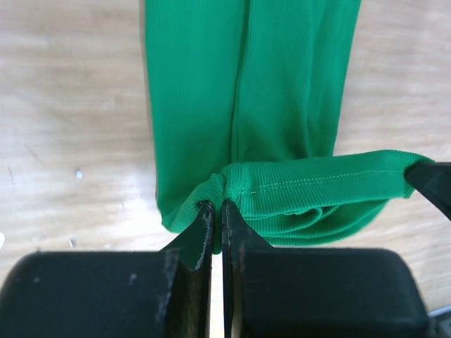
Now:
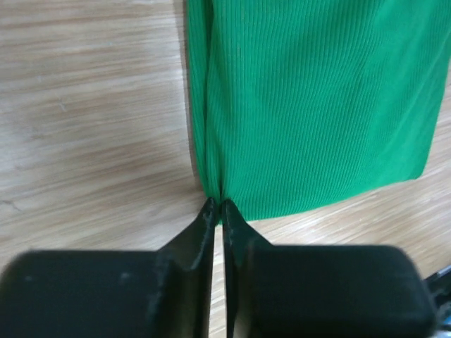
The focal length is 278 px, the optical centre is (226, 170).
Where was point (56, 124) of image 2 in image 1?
[155, 165]
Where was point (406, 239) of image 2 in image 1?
hidden
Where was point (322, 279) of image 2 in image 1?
on the gripper
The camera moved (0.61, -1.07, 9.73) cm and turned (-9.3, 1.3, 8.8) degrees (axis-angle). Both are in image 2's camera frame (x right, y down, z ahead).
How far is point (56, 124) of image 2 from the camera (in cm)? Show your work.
In image 1: (155, 165)
Lens distortion: small
With the camera's turn undone = (155, 165) rotated by (9.3, -1.3, -8.8) degrees = (144, 131)
Shift in x = 144 - 56 = 88 px
Pixels from centre = 144 - 226 = -82 px
Depth = (focal length × move right - pixels from centre × move ahead) / shift = (278 × 0.61 - (-82) × 9.73) / 88 = (169.58 - (-797.86)) / 88 = 967.44 / 88 = 11.0 cm
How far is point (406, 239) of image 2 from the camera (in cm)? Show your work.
In image 1: hidden, so can't triangulate
Depth ≈ 27.3 cm
